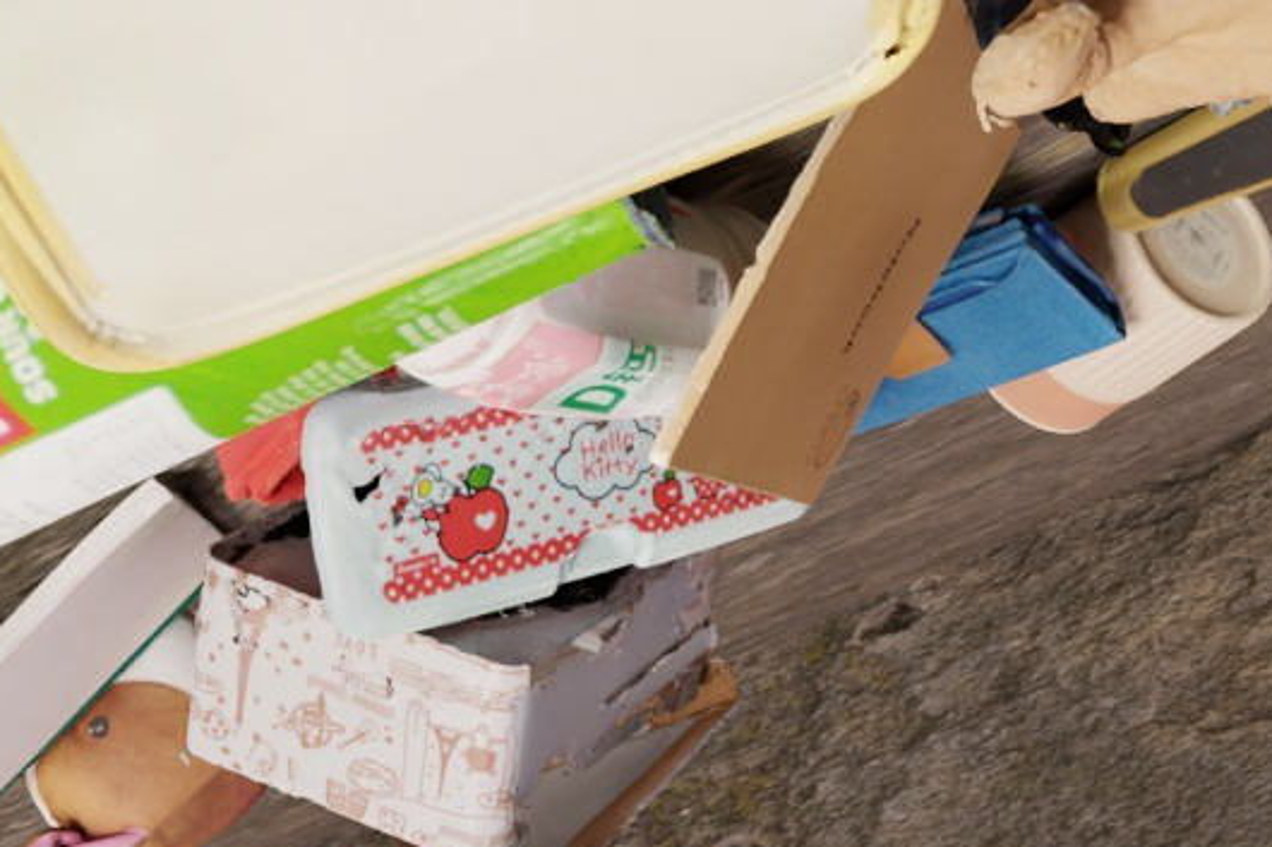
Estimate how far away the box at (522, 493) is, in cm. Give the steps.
Opposite edges: (331, 619), (801, 503)
Real size ≈ 16.2 cm
Apparent size = √((801 − 331)² + (619 − 503)²) = 484 px
Focal length ≈ 2200 px
Distance from the camera = focal length × real size ÷ apparent size = 2200 × 16.2 ÷ 484 = 73.6 cm
